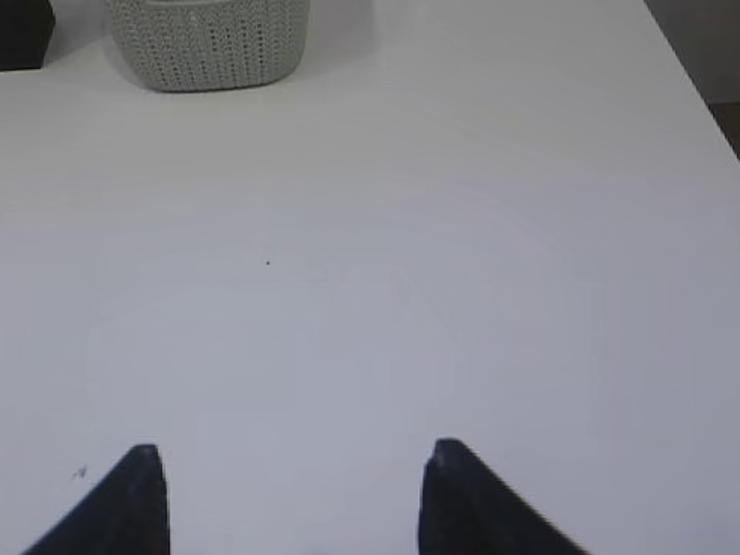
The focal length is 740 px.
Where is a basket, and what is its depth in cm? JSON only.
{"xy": [191, 32], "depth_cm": 49.4}
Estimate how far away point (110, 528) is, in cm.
8.9
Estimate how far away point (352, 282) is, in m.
0.424
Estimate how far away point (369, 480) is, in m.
0.349
